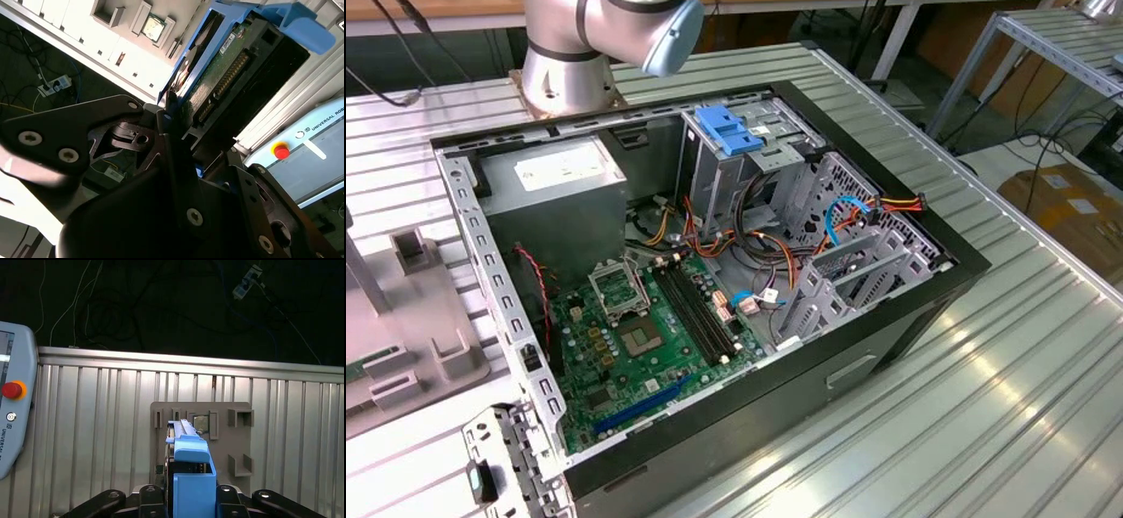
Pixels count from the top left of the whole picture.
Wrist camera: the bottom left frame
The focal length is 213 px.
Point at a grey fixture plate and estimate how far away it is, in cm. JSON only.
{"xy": [204, 432], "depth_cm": 43.4}
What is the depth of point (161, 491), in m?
0.11
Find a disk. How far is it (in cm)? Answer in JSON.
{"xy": [191, 462], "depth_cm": 11.3}
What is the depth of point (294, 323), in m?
1.33
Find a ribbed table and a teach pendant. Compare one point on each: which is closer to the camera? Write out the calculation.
Ribbed table: pixel (96, 421), depth: about 43.6 cm
Teach pendant: pixel (13, 405), depth: about 39.2 cm
Depths: 39.2 < 43.6
Closer: teach pendant
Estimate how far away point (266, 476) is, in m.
0.45
